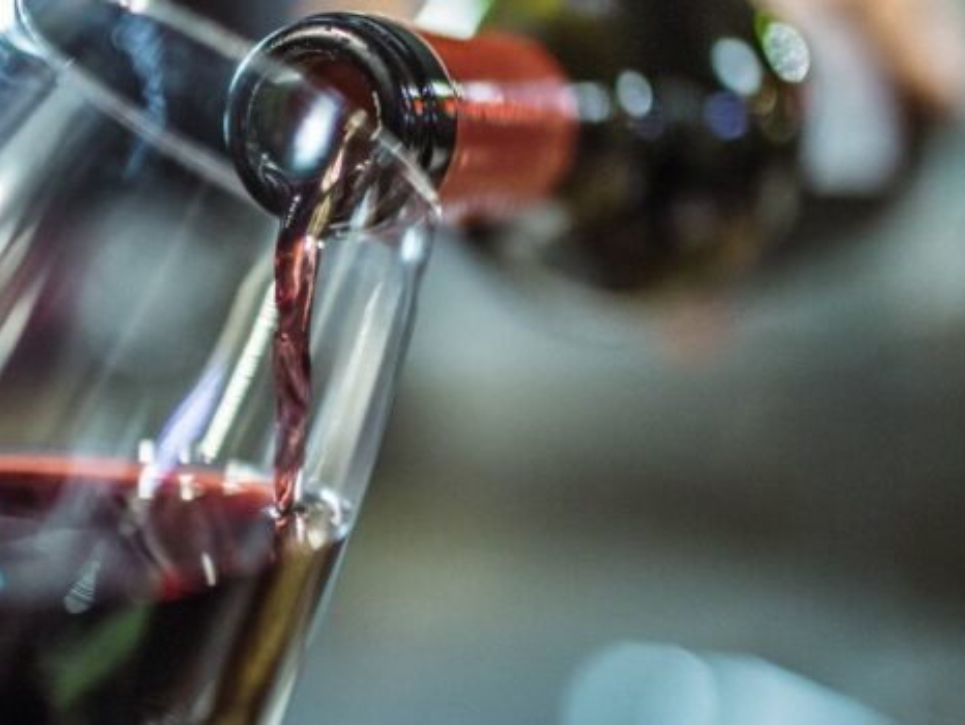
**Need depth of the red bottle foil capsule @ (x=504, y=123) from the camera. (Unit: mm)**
379

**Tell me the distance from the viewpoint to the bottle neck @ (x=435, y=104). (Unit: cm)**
34.9

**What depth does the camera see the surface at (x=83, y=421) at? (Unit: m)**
0.324

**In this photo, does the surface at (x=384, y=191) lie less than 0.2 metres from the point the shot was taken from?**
nope

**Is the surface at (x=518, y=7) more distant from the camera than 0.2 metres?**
yep

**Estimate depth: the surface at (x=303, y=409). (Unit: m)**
0.316

